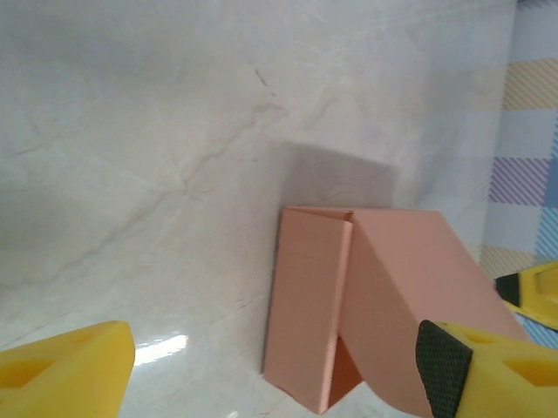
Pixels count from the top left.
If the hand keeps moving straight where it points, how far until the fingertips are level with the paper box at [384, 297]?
0.054 metres
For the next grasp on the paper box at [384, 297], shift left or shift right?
right
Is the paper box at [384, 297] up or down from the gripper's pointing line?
down
